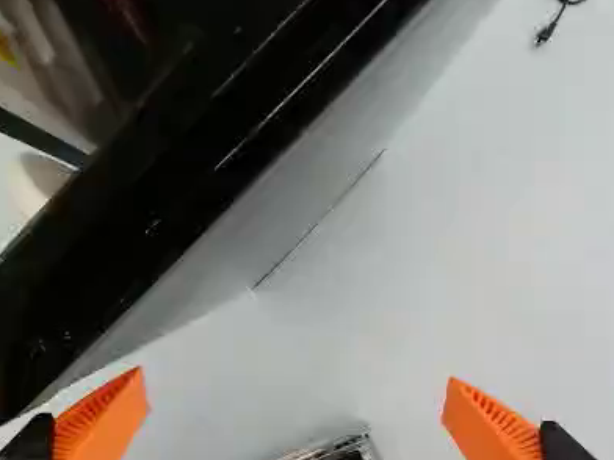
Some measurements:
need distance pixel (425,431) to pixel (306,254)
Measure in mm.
Approx. 552 mm

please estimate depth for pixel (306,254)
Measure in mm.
Approx. 944 mm

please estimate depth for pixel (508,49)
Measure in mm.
Approx. 1022 mm

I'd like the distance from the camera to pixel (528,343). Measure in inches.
Approx. 37.1 in

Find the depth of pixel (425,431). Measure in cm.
Approx. 89.7 cm

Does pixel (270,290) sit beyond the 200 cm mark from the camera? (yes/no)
No

